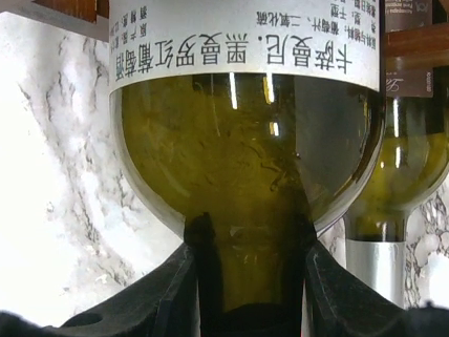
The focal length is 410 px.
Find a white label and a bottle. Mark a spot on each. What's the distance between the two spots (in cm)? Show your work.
White label: at (225, 1), depth ≈ 8.2 cm
Bottle: at (248, 104), depth ≈ 8.5 cm
Offset across the image ≈ 2.0 cm
Depth offset = 8.5 - 8.2 = 0.3 cm
Distance = √(offset across the image² + depth offset²) = √(2.0² + 0.3²) = 2.0 cm
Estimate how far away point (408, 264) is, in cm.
29.8
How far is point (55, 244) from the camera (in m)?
0.243
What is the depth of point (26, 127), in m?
0.239
